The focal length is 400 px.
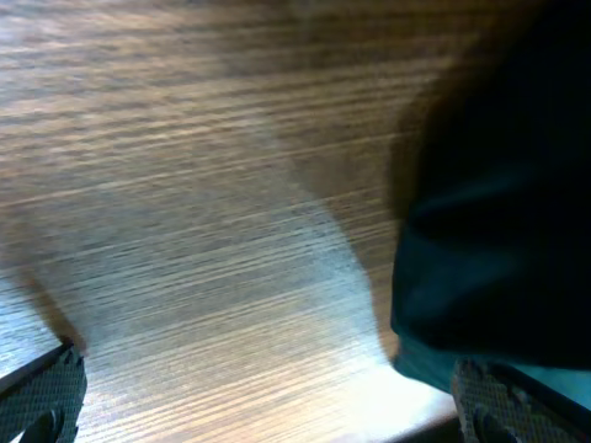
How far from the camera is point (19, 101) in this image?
5.3 centimetres

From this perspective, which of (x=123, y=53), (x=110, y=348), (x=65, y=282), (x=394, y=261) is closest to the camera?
(x=123, y=53)

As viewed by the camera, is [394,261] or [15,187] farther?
[394,261]

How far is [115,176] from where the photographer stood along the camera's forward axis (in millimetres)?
67

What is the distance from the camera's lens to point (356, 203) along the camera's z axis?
0.325 ft

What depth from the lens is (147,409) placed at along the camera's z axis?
12.8 cm

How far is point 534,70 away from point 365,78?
0.038 metres

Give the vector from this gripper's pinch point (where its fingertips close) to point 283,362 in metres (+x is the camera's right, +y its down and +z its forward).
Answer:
(0.002, 0.017, 0.050)

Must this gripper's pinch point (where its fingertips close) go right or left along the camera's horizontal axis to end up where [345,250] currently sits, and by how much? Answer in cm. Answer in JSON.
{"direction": "right", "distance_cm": 2.0}

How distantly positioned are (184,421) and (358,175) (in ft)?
0.378

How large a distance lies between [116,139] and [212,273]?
1.66 inches

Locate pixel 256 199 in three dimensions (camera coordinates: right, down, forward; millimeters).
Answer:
(-8, -5, 85)

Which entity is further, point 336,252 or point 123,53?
point 336,252

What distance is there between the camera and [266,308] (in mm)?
115

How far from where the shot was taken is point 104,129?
0.199ft

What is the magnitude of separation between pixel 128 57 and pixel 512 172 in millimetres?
83

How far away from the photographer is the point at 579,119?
85 millimetres

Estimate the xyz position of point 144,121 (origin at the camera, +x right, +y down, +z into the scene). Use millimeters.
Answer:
(-24, -16, 63)

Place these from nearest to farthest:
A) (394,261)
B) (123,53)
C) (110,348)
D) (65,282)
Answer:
(123,53) < (65,282) < (110,348) < (394,261)

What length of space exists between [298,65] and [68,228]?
5.0 cm

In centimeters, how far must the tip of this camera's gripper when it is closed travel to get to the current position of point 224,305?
2.0

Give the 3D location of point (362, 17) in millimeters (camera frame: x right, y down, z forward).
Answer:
(11, -34, 66)

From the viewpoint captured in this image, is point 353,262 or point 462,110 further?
point 353,262

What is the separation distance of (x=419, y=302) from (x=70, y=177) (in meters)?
0.101

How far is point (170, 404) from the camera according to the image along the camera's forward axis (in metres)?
0.131

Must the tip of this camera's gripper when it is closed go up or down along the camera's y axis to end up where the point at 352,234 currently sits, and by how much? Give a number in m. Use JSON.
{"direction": "up", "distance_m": 0.031}

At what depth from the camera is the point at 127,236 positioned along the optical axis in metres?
0.077
